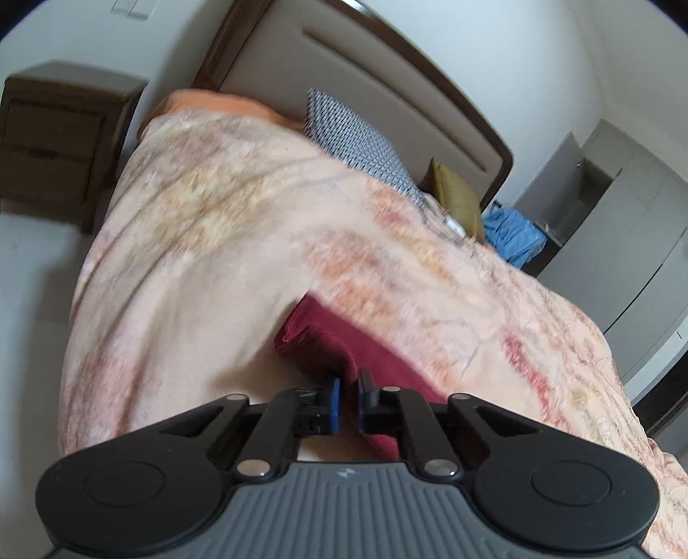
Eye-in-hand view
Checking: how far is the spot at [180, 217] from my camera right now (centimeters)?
~22.1 cm

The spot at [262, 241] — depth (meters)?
~0.239 m

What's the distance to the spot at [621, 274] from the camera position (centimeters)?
~192.1 cm

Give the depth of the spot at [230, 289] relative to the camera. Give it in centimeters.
~19.6 cm

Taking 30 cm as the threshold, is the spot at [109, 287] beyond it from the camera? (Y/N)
N

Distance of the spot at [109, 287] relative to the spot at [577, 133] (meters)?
~3.199 m

